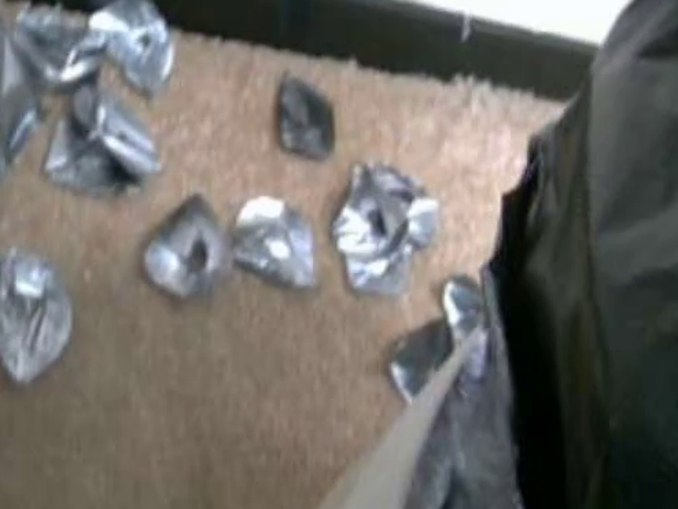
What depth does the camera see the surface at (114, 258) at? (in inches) 15.2
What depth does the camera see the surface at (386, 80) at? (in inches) 22.3
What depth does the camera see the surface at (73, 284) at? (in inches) 14.4
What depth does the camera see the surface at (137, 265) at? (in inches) 15.5
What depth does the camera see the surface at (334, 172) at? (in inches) 19.8
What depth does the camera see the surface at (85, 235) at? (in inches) 15.0
